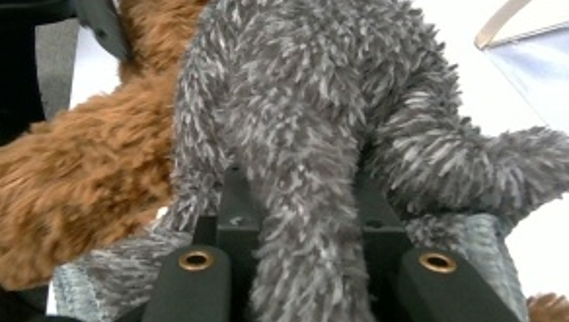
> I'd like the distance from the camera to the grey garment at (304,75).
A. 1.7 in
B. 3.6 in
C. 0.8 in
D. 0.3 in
B. 3.6 in
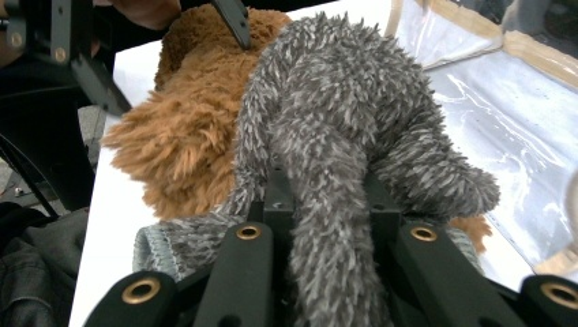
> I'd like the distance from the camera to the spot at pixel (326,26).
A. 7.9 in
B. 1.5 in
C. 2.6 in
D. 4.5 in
D. 4.5 in
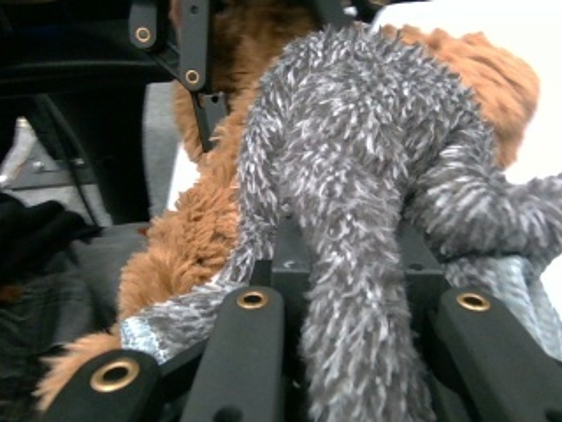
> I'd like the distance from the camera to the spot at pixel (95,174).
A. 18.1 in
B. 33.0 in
A. 18.1 in
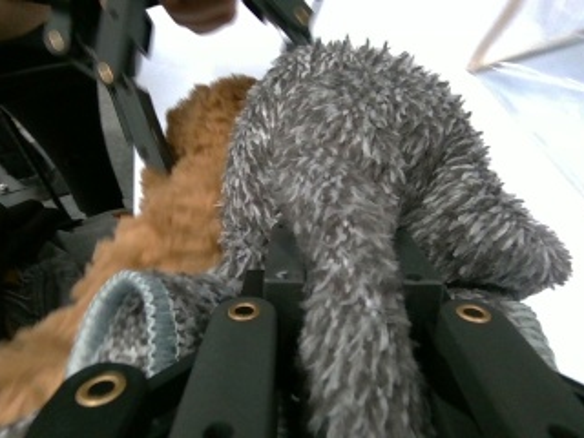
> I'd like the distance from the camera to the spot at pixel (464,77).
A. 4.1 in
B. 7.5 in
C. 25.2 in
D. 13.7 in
D. 13.7 in
